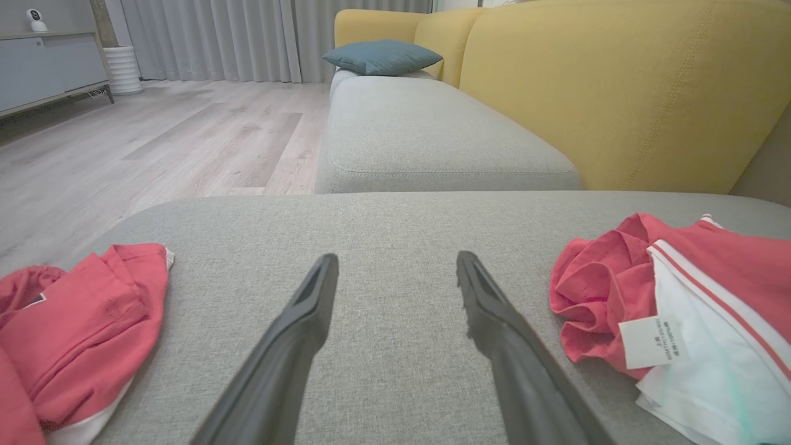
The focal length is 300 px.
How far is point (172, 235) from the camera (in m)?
0.311
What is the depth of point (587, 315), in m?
0.203
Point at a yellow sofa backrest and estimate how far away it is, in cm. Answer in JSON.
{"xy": [617, 93], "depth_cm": 59.4}
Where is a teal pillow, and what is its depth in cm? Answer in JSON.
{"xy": [381, 56], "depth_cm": 148.6}
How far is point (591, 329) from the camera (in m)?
0.192
